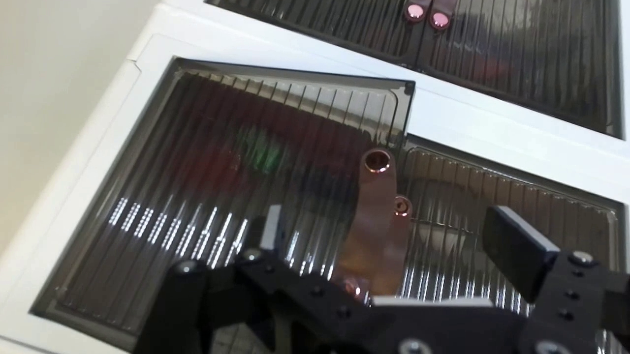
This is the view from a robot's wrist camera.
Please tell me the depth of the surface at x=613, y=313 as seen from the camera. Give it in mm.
The estimated depth of the surface at x=613, y=313 from the camera is 114 mm.

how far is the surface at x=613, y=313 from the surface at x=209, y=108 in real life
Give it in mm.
A string stretched from the surface at x=209, y=108 to the surface at x=613, y=313 would measure 272 mm.

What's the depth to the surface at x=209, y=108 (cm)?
The depth of the surface at x=209, y=108 is 29.2 cm.

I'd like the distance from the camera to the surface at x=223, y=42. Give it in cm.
The distance between the lens and the surface at x=223, y=42 is 31.5 cm.

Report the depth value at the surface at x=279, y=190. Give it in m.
Measured from the camera, the surface at x=279, y=190 is 0.274 m away.

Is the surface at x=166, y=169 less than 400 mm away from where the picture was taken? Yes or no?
yes

